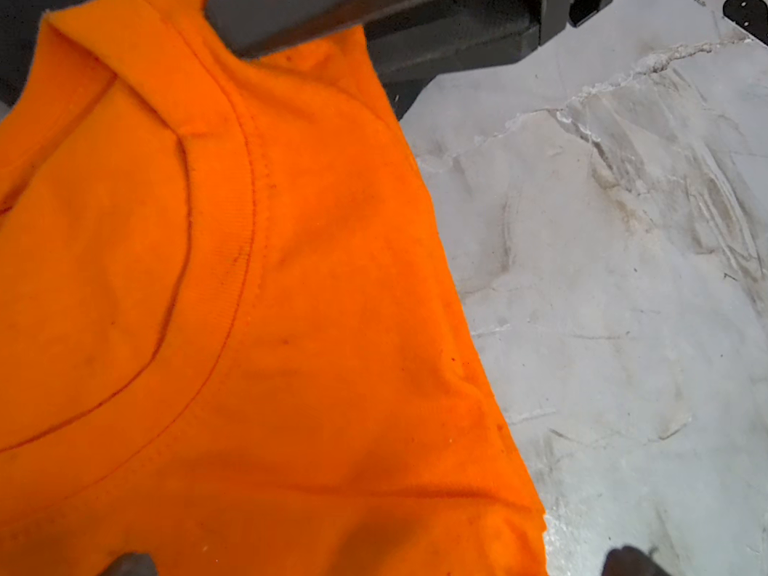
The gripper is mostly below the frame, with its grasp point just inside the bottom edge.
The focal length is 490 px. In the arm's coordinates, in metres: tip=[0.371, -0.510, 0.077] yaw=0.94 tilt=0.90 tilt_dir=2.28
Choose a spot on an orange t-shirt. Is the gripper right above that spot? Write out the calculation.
Orange t-shirt: at (163, 361)
Where the gripper would land: (350, 556)
Gap right in the picture ≈ -0.051 m
Gap up in the picture ≈ 0.043 m
Picture right, in the arm's axes = (cos(yaw), sin(yaw)) = (cos(0.94), sin(0.94)) = (0.590, 0.808)
Picture up, in the arm's axes = (-sin(yaw), cos(yaw)) = (-0.808, 0.590)
Move = gap right × picture right + gap up × picture up = -0.051 × (0.590, 0.808) + 0.043 × (-0.808, 0.590) = (-0.065, -0.016) m
Target = tip + move = (0.371, -0.510) + (-0.065, -0.016) = (0.306, -0.526) m
Distance to move = √((-0.065)² + (-0.016)²) = 0.067 m
Lined up (within 0.02 m)? 0.067 ≥ 0.02, so no
